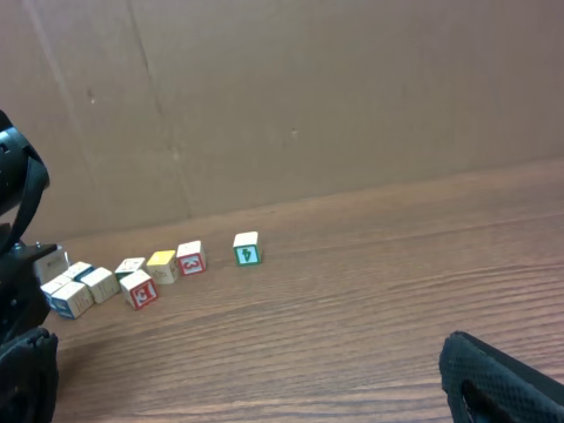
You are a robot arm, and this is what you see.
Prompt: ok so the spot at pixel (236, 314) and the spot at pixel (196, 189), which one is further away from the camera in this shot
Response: The spot at pixel (196, 189).

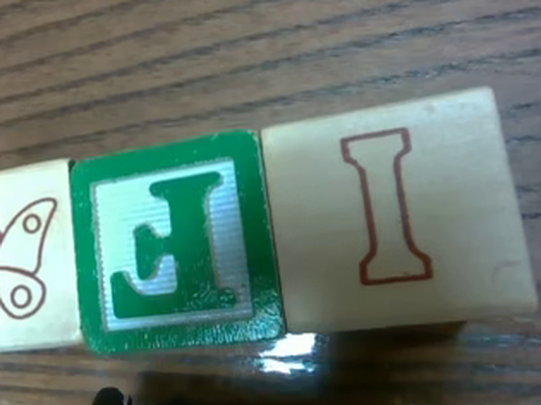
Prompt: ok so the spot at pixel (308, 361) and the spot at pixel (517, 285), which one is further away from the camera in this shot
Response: The spot at pixel (308, 361).

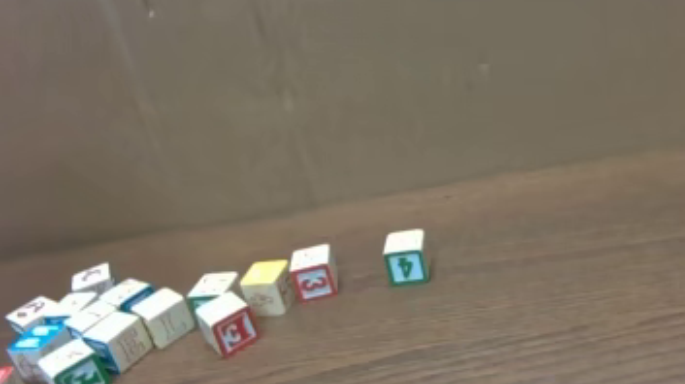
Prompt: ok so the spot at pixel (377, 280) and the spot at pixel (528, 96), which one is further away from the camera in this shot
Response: The spot at pixel (528, 96).

